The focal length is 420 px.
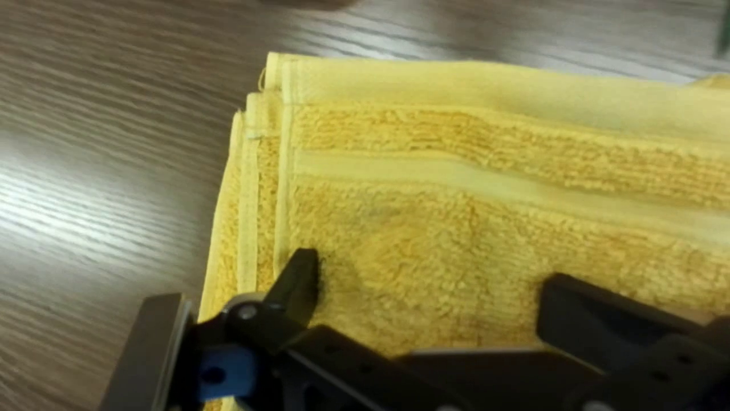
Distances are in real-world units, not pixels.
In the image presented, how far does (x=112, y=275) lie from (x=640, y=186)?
0.206 meters

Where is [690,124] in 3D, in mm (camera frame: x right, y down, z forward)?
(98, -25, 126)

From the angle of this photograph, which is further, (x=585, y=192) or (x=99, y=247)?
(x=99, y=247)

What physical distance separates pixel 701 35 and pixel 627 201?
0.057 m

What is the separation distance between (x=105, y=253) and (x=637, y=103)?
213mm

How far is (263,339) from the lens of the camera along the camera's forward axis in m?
0.096

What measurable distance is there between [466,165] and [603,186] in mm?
42

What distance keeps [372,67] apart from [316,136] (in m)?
0.031

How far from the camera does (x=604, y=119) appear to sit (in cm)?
13.1

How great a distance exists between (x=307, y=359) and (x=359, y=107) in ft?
0.299

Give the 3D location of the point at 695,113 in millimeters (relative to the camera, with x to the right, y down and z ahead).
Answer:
(99, -28, 125)

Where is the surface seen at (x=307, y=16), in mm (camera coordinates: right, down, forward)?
(-22, -75, 166)

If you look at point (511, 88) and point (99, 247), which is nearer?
point (511, 88)

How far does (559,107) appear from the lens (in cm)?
13.4

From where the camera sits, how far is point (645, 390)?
0.242ft

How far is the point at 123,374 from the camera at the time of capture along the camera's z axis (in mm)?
82

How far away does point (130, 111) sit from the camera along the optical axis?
186 mm

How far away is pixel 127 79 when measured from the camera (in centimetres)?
18.8

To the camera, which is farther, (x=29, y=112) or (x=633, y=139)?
(x=29, y=112)

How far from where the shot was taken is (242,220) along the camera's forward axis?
0.152m

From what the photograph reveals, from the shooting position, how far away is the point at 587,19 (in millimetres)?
140
